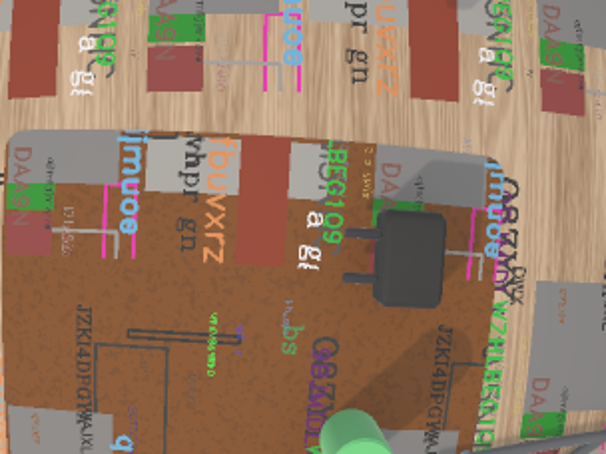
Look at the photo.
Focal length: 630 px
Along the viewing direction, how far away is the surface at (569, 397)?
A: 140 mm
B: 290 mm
B: 290 mm
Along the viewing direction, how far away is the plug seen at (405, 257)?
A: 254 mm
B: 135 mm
A: 254 mm
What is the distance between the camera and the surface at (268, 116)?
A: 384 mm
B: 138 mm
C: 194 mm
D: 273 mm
D: 273 mm
